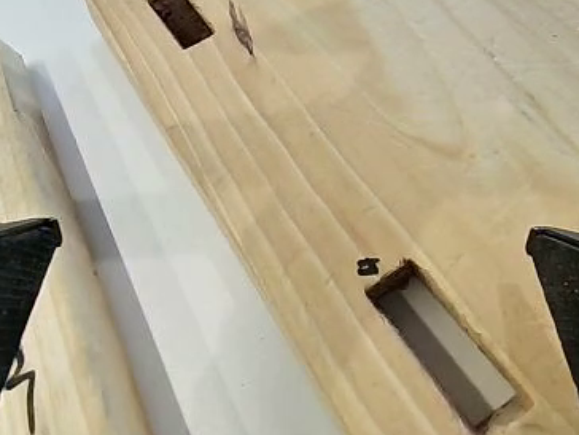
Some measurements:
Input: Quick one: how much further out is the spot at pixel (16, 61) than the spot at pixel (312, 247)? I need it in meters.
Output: 0.082
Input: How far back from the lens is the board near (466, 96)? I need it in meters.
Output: 0.131
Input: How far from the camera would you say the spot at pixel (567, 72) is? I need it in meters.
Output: 0.128
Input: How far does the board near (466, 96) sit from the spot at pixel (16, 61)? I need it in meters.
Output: 0.181
